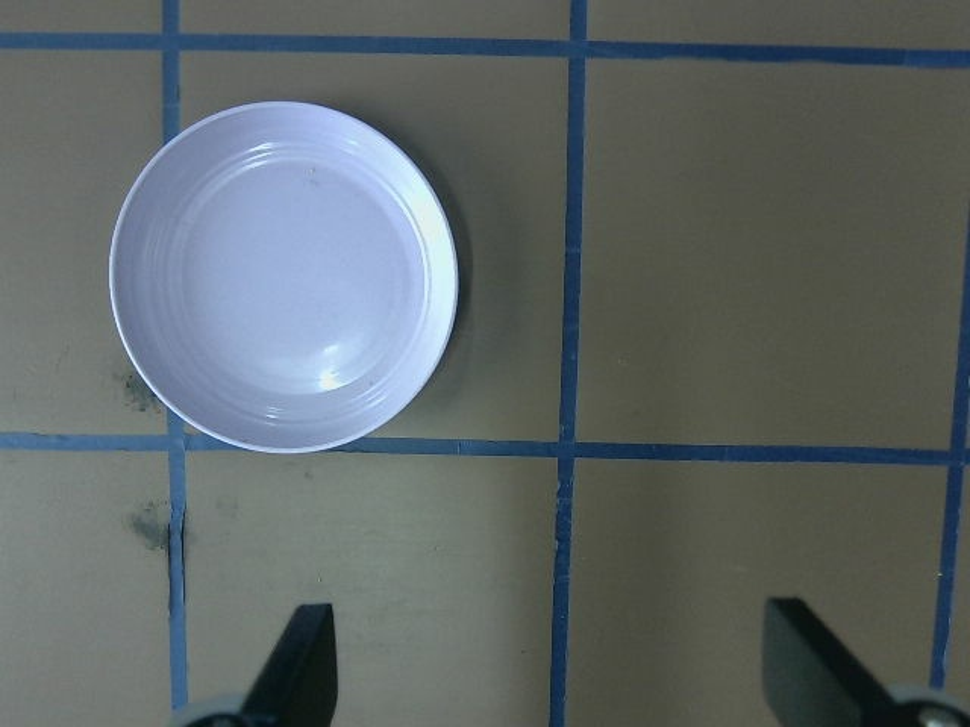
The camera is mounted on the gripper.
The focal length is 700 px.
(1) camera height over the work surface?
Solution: 42.7cm
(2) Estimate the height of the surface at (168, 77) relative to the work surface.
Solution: 0.0cm
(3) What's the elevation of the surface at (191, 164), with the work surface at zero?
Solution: 1.9cm
